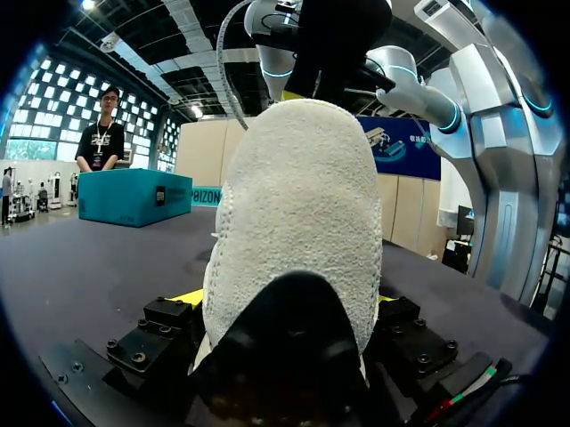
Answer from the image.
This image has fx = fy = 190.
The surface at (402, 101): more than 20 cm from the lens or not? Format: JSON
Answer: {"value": true}
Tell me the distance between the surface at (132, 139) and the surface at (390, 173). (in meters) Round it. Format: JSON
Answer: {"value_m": 7.43}
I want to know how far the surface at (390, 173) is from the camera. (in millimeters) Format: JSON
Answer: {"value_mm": 1648}
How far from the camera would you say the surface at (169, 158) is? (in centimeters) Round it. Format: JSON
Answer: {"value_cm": 599}
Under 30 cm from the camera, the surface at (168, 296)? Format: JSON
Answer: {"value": true}
